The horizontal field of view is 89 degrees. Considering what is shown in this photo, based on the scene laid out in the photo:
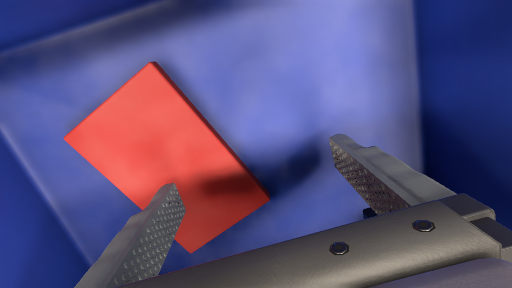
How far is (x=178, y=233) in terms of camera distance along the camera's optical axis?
226 millimetres

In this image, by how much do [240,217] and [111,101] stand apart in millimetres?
134

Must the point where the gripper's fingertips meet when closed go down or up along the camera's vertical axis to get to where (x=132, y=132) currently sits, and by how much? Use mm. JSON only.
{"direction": "up", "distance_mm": 30}

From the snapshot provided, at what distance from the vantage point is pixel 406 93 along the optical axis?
8.11 inches

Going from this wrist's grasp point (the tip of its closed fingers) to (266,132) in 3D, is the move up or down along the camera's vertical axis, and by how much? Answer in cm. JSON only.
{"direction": "up", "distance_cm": 3.1}

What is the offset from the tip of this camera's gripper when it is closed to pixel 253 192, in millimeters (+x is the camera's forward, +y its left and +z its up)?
(31, 1, -18)

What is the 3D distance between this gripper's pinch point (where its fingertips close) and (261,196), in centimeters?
3.9

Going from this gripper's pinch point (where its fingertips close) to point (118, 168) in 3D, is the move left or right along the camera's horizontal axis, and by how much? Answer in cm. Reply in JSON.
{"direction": "left", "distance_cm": 10.6}

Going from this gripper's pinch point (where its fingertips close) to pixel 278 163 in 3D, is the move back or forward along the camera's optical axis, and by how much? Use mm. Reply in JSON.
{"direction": "forward", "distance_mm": 37}

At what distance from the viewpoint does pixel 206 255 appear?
25.2 cm

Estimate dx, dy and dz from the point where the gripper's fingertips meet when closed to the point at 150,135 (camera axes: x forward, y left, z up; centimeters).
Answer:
(1.0, 7.8, 2.8)

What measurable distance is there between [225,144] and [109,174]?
9.3cm

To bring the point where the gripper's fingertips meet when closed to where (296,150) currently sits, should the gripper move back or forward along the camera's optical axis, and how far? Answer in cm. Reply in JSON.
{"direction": "forward", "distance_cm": 3.4}

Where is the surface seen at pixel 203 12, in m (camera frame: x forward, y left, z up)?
(0.180, 0.036, 0.090)

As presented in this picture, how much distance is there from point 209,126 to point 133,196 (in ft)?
0.280

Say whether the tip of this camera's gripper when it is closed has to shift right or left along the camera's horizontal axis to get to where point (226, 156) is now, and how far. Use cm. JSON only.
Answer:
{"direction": "left", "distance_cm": 2.2}

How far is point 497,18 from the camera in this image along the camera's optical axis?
0.128 metres

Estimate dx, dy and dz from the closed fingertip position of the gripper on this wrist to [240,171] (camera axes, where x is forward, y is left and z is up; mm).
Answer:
(24, 12, 0)

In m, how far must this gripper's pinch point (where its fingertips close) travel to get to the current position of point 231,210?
0.053

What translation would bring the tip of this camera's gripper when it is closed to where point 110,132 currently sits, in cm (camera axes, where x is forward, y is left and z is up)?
(0.8, 10.6, 3.0)
